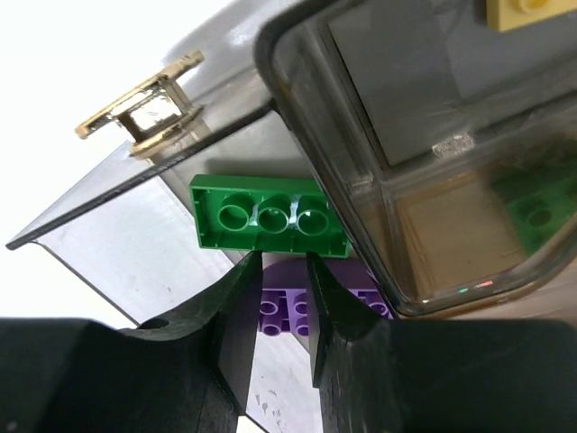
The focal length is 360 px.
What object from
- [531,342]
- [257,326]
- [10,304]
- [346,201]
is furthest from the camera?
[10,304]

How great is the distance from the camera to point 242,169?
0.483 ft

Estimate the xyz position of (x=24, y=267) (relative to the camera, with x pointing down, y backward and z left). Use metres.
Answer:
(0.029, -0.189, 0.147)

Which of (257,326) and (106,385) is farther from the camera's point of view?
(257,326)

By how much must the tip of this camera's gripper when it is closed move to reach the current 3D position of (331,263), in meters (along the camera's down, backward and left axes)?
(0.002, -0.003, -0.021)

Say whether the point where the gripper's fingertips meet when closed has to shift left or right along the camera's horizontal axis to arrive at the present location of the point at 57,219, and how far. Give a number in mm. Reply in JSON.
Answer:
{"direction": "left", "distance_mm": 53}

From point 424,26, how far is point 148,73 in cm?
9.7

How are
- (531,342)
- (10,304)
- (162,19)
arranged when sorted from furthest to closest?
(10,304) > (162,19) > (531,342)

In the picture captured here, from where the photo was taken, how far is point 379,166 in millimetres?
143

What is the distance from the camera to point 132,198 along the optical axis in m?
0.159

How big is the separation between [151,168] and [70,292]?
16.6 cm

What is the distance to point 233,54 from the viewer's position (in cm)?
12.2

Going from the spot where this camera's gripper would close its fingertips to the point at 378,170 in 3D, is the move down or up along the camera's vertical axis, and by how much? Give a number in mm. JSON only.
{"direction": "up", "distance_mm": 37}

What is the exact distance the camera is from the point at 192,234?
0.554ft

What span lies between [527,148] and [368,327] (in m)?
0.109

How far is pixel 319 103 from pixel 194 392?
10.2 cm

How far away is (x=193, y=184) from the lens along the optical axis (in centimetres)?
13.3

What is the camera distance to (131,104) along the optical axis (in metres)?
0.090

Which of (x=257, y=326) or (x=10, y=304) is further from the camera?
(x=10, y=304)

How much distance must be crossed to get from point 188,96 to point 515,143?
12.5 cm

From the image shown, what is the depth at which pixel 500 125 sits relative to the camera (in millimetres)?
131

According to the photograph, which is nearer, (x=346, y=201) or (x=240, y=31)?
(x=346, y=201)

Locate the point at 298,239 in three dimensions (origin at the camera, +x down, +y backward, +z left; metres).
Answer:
(0.010, -0.146, -0.001)

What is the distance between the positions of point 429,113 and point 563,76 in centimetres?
4.4

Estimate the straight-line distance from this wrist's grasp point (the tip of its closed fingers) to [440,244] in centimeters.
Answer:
7.3

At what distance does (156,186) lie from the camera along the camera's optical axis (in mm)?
155

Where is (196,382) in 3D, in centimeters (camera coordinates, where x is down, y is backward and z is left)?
(3.0, -6.2, 1.8)
